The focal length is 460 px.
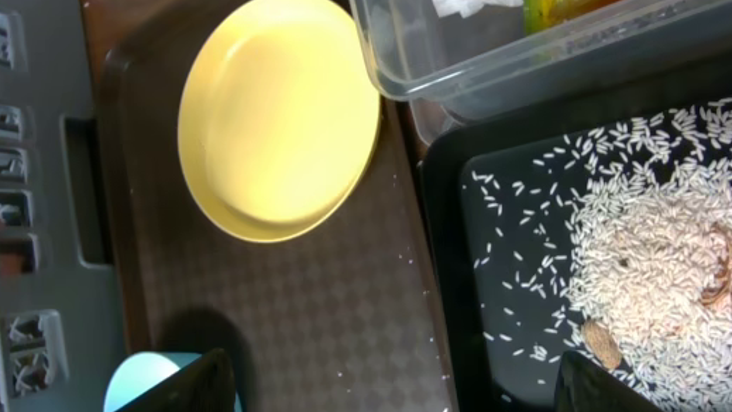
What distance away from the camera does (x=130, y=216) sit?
441 mm

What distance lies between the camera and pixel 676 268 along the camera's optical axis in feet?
0.748

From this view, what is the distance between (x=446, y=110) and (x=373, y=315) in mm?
145

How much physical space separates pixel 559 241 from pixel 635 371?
80mm

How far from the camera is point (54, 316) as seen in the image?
394 mm

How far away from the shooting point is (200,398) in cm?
8.7

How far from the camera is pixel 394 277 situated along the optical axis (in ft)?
1.008

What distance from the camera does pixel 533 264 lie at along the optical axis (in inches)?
10.39

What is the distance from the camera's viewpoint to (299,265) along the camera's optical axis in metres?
0.345

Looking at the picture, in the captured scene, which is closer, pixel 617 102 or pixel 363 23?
pixel 363 23

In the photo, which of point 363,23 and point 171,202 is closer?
point 363,23

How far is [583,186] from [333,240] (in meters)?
0.170

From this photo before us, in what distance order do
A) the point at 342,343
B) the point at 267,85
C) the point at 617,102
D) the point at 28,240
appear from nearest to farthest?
the point at 617,102
the point at 342,343
the point at 267,85
the point at 28,240

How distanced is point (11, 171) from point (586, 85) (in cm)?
45.4

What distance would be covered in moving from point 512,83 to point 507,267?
10.9cm

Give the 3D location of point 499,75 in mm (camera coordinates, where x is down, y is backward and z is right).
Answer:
(-54, -190, 56)

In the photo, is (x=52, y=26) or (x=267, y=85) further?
(x=52, y=26)

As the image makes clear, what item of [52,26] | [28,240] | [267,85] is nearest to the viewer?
[267,85]

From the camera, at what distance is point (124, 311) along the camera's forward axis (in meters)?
0.433

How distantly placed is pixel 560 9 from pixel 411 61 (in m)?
0.089

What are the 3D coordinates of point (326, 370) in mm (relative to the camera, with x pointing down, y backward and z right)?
(119, -328, -28)

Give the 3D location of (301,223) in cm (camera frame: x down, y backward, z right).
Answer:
(1.3, -34.1, -4.7)

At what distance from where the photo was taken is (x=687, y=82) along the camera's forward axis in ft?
0.753
